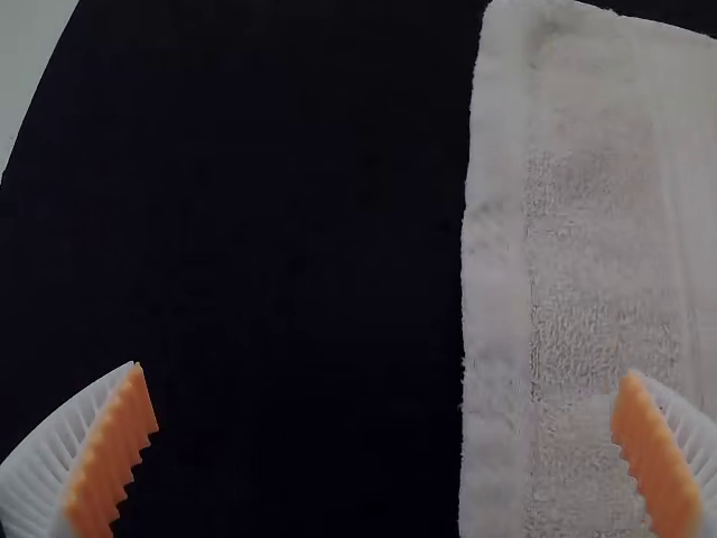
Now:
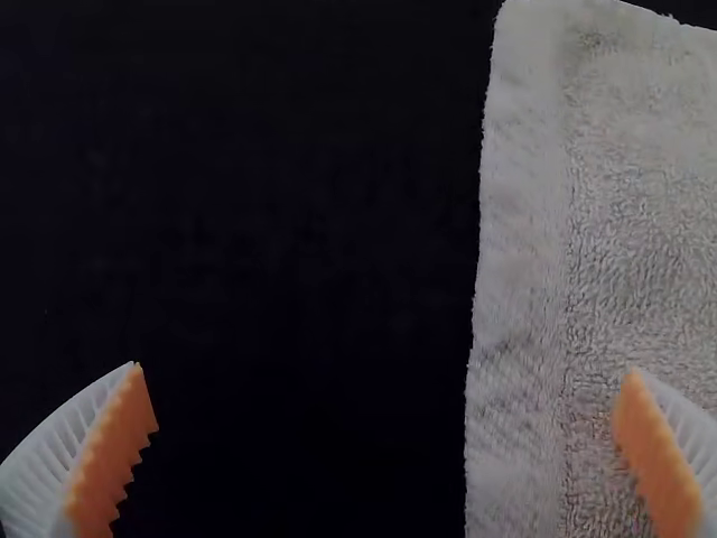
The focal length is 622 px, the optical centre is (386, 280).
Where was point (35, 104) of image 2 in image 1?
[143, 71]
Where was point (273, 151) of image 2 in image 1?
[333, 101]
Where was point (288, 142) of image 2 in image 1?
[343, 96]
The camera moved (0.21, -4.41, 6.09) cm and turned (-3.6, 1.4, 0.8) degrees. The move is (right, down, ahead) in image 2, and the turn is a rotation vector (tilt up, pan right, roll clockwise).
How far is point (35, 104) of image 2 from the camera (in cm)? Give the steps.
In image 1: (143, 71)
Lens distortion: too large to triangulate
Estimated depth: about 15.5 cm
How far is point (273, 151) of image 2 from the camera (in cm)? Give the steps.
In image 1: (333, 101)
Lens distortion: small
Corrected for the turn = (333, 101) rotated by (3.6, -1.4, -0.8) degrees = (314, 58)
Parallax in y = 58 - 151 = -93 px
Pixels from centre = 58 - 280 = -222 px
Depth = (focal length * move down - pixels from centre * move ahead) / parallax = (622 * (-4.41) - (-222) * 6.09) / (-93) = (-2743.02 - (-1351.98)) / (-93) = -1391.04 / (-93) = 15.0 cm
